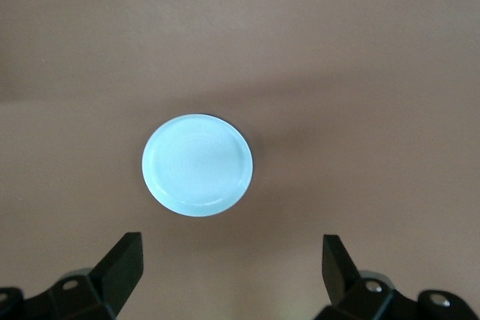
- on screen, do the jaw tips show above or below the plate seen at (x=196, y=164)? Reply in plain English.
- The jaw tips appear below the plate seen at (x=196, y=164) in the photo.
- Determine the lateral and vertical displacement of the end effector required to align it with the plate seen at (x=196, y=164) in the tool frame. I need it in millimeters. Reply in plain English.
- The sideways and vertical offset from the gripper's axis to the plate seen at (x=196, y=164) is 89 millimeters to the left and 42 millimeters down.
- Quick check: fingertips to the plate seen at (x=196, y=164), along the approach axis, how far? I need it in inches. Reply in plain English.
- The fingertips would draw level with the plate seen at (x=196, y=164) after a forward move of 14.5 inches.
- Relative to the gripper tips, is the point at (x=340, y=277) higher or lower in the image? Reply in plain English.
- The point at (x=340, y=277) is lower in the image.
